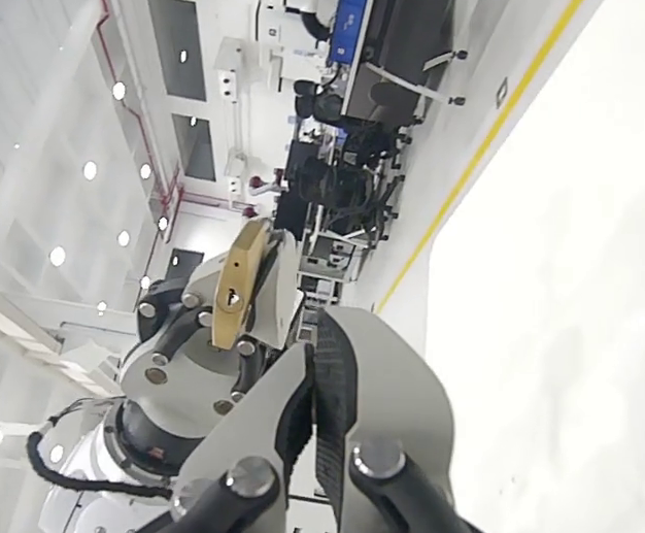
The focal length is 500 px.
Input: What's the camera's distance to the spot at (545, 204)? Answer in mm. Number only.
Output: 424
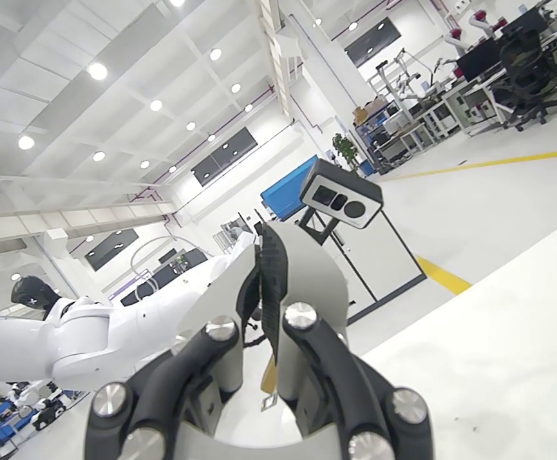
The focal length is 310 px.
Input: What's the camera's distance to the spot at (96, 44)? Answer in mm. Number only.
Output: 3248
